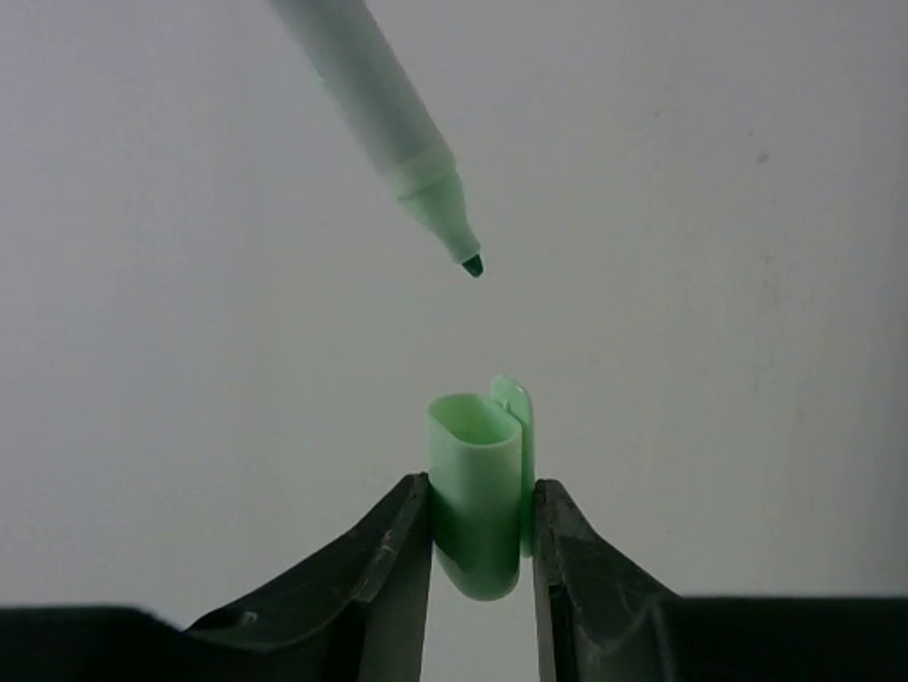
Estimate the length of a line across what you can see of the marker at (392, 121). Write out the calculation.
True size ≈ 1.6 cm
Opposite edges: (359, 143), (422, 103)
Size in pixels = √((422 − 359)² + (143 − 103)²) = 75 px
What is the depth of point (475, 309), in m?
0.58
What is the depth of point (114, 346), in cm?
62.3
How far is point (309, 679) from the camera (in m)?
0.06
